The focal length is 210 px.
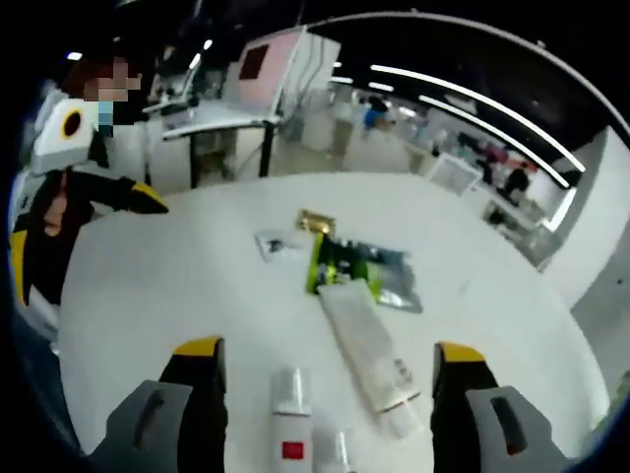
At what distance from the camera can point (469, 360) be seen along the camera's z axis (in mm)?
64

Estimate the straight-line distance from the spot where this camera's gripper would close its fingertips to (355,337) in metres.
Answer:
0.073

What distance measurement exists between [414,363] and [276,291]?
176mm

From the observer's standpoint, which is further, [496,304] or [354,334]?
[496,304]

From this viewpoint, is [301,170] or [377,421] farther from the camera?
[301,170]

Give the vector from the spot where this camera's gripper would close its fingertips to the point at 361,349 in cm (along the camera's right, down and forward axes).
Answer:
(2.1, 4.2, 5.1)

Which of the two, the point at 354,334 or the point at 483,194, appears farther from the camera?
the point at 483,194

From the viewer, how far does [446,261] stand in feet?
1.203

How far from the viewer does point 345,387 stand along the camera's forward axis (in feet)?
0.522

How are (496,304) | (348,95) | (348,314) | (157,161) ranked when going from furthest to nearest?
(348,95), (157,161), (496,304), (348,314)

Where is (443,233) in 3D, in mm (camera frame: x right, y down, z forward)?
(288, -33, 465)

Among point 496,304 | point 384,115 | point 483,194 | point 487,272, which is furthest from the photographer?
point 384,115

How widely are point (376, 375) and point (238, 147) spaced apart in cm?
194.2

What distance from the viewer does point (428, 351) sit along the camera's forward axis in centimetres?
20.6

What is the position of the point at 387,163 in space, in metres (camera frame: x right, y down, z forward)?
(0.751, -1.046, 2.415)

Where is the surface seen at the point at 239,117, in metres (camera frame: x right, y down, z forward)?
(-0.190, -0.277, 0.360)

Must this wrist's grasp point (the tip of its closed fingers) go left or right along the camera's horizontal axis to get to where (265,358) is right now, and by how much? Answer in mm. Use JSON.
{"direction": "left", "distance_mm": 68}

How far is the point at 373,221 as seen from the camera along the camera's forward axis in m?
0.408

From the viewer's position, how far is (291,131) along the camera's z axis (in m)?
3.622

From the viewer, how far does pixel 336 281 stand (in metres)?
0.259

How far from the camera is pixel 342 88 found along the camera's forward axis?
360.8cm

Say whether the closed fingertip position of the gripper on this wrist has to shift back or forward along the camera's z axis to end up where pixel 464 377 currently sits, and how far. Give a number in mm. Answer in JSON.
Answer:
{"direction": "back", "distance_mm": 74}

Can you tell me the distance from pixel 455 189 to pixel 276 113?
1.561 meters

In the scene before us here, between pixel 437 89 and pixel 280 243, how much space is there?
4.640 meters

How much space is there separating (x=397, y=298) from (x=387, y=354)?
10.3cm

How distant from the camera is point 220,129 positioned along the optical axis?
341 mm

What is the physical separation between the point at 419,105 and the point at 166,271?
472.9 centimetres
